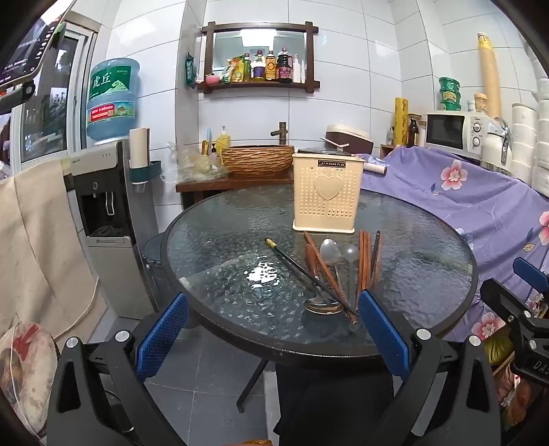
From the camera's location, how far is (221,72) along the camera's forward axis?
1.06m

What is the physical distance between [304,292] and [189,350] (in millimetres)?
890

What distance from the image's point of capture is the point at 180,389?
64.7 cm

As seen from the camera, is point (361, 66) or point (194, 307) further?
point (361, 66)

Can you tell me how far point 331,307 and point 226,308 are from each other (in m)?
0.13

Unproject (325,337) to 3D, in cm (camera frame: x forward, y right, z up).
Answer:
(20.4, 5.5, -11.6)

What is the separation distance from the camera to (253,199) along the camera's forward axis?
0.67 m

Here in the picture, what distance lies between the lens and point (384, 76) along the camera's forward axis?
43.19 inches

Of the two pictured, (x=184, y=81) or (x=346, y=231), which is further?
(x=184, y=81)

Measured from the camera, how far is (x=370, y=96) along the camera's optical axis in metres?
1.18

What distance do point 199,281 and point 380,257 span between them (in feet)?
0.98

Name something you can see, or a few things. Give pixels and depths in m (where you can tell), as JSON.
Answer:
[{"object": "cream perforated utensil holder", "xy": [327, 195], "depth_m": 0.403}, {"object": "round glass table", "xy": [212, 240]}]

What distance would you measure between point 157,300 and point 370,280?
1.03 metres

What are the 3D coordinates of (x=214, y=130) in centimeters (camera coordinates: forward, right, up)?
(122.7, -38.8, 65.7)

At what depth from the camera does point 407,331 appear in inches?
2.52

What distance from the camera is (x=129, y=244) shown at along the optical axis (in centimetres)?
76.7

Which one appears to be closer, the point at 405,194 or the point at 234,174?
the point at 405,194

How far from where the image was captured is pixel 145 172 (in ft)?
2.41
